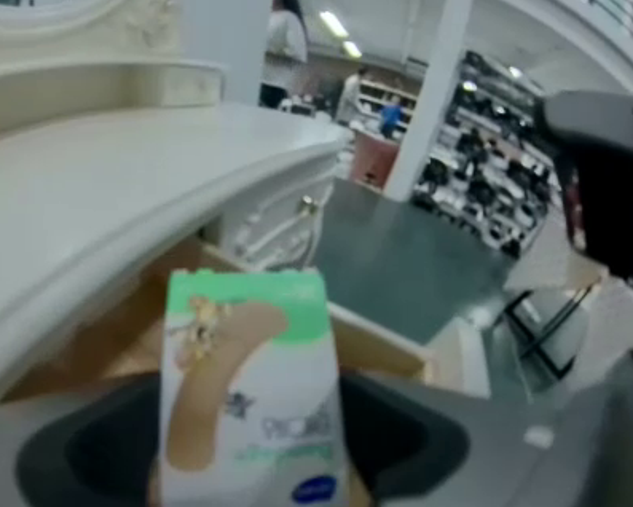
<question>Report the point-to-point distance between the spot at pixel 177,386 and the small green-and-white plaster box at 247,407.</question>
<answer>approximately 2.6 cm</answer>
<question>which is deeper the small green-and-white plaster box at 247,407 or the spot at pixel 418,200</question>
<answer>the spot at pixel 418,200</answer>
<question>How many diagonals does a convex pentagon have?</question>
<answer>A convex pentagon has five diagonals.</answer>
<question>At what distance from the camera does the spot at pixel 177,386 appear?</question>
<answer>approximately 6.9 cm</answer>
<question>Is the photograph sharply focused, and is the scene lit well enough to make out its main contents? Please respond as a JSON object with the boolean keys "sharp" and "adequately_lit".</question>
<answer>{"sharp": false, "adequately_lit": true}</answer>
<question>Which is farther from the spot the photo was taken from, the spot at pixel 43,391 or the spot at pixel 455,241?</question>
<answer>the spot at pixel 455,241</answer>
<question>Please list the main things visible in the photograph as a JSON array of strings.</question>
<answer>["green-and-white plaster box", "white dresser", "open drawer", "black gripper fingers", "people in the background", "white pillar", "ceiling lights", "grey floor", "shelves"]</answer>
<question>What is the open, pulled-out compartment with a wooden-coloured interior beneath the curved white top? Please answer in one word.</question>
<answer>Drawer</answer>
